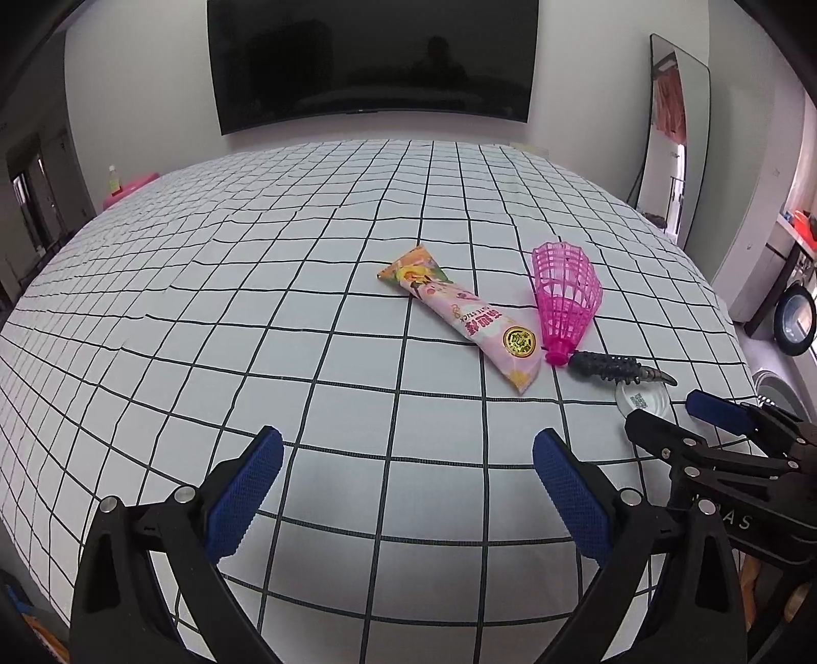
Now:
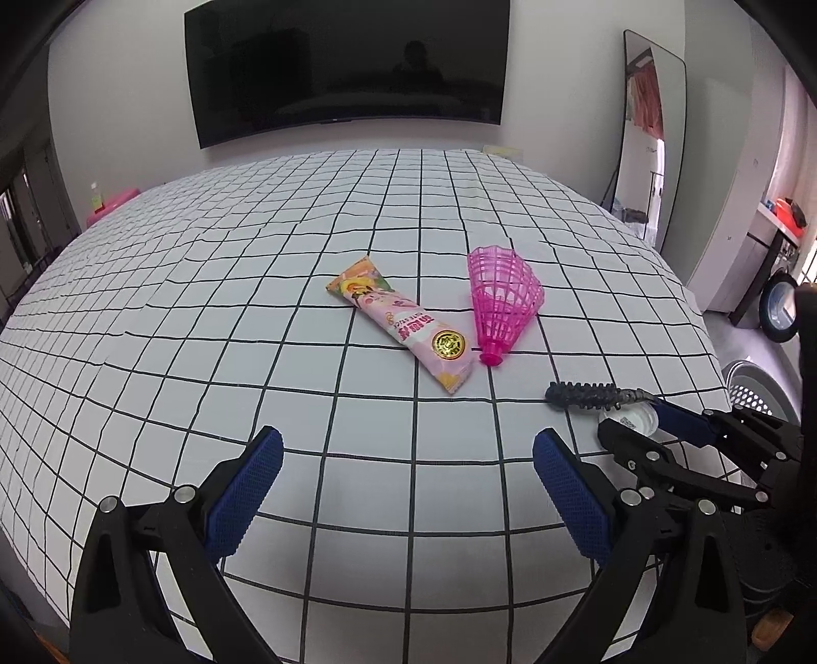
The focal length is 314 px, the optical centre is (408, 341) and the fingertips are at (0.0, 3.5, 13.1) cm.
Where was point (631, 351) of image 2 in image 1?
[677, 357]
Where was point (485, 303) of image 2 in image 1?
[554, 301]
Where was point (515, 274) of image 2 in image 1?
[582, 272]
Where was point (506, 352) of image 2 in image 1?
[571, 351]
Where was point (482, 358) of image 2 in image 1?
[547, 358]
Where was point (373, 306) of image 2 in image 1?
[436, 297]
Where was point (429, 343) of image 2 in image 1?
[500, 339]
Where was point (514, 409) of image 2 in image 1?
[581, 411]
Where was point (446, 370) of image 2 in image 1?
[518, 368]
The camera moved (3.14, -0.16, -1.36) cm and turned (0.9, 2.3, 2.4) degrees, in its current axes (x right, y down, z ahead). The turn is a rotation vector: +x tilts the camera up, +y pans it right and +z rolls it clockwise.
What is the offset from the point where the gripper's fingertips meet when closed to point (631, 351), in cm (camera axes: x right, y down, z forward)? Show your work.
Match in image 1: (677, 357)
Lens distortion: too large to triangulate
Estimated depth ≈ 20.5 cm
Right of the camera ≈ 17.8 cm
Down from the camera ≈ 0.8 cm
Offset = (right, down, depth) - fingertips = (17.8, 0.8, 20.5) - (0.0, 3.5, 13.1) = (17.8, -2.7, 7.4) cm
Between the fingers? no
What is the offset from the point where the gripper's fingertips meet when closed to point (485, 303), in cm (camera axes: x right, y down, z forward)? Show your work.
Match in image 1: (554, 301)
Lens distortion: too large to triangulate
Estimated depth ≈ 18.8 cm
Right of the camera ≈ 4.7 cm
Down from the camera ≈ -2.4 cm
Offset = (right, down, depth) - fingertips = (4.7, -2.4, 18.8) - (0.0, 3.5, 13.1) = (4.7, -5.9, 5.7) cm
Between the fingers? no
